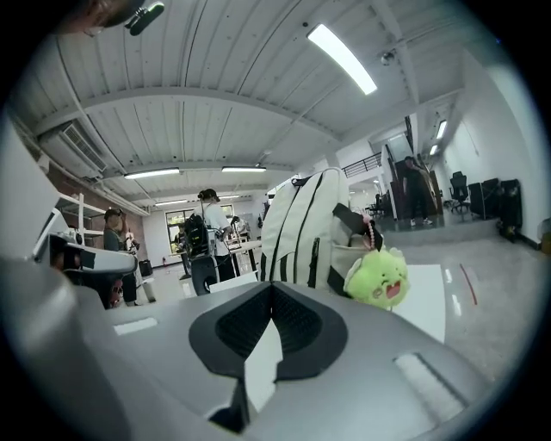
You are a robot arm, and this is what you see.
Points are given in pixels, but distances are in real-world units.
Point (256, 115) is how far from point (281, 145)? about 1.149 metres
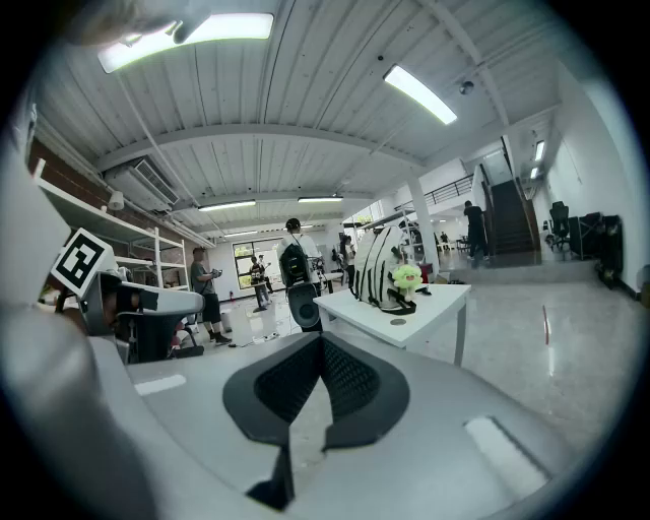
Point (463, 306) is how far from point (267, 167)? about 3.180 metres
